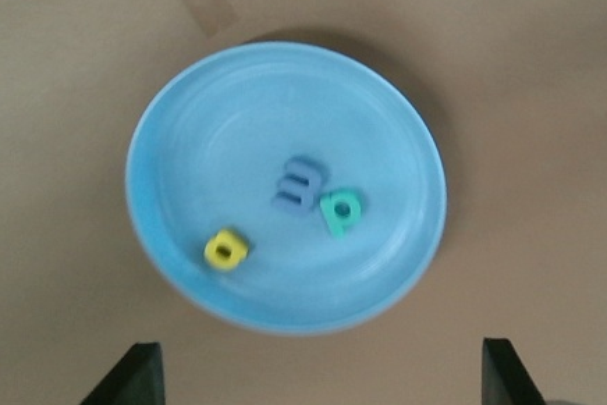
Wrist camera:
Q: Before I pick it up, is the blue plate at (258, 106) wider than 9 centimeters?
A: yes
